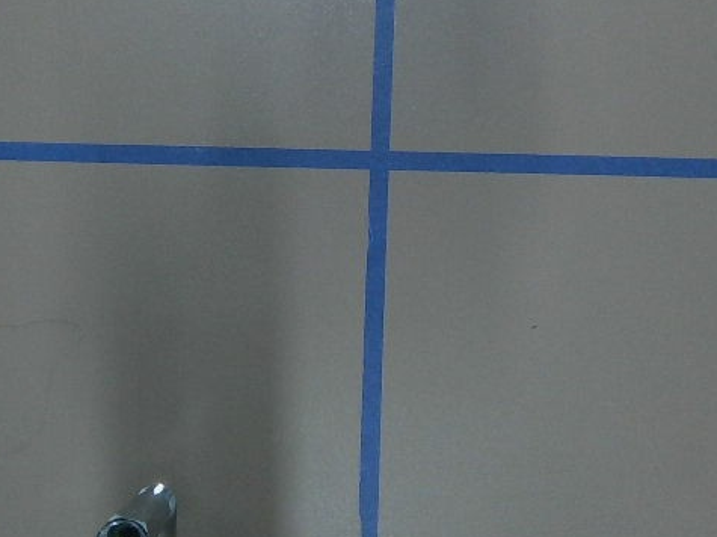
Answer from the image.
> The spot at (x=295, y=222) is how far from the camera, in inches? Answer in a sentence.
The distance from the camera to the spot at (x=295, y=222) comes out to 14.3 in.
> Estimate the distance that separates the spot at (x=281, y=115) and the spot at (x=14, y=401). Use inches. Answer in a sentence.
Measured point to point, the spot at (x=281, y=115) and the spot at (x=14, y=401) are 8.1 in apart.
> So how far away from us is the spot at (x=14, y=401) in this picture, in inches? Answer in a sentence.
The estimated depth of the spot at (x=14, y=401) from the camera is 14.3 in.
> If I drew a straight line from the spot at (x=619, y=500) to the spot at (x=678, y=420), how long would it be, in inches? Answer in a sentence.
The distance of the spot at (x=619, y=500) from the spot at (x=678, y=420) is about 2.0 in.
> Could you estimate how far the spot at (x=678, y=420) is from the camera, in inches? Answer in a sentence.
The distance from the camera to the spot at (x=678, y=420) is 14.5 in.
